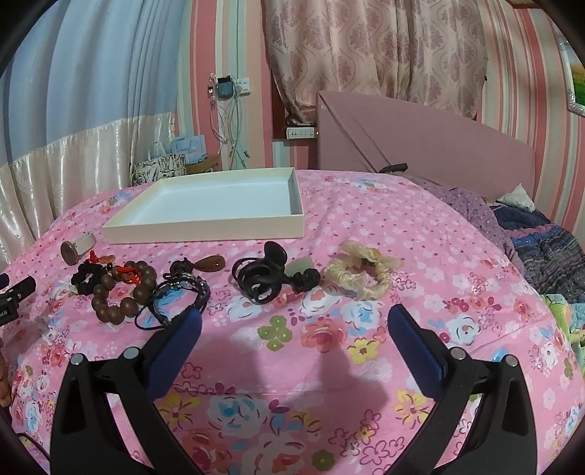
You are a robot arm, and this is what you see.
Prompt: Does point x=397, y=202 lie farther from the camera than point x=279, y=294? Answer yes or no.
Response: yes

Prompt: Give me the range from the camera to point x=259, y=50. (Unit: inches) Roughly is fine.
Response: Looking through the camera, point x=259, y=50 is about 34 in away.

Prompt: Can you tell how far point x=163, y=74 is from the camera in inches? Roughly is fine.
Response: The distance between the lens and point x=163, y=74 is 32 in.

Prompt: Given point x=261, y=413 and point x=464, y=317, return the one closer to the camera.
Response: Between point x=261, y=413 and point x=464, y=317, the one more in the foreground is point x=261, y=413.

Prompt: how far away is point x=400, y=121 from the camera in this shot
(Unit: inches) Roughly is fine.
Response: The picture puts point x=400, y=121 at a depth of 39 in.

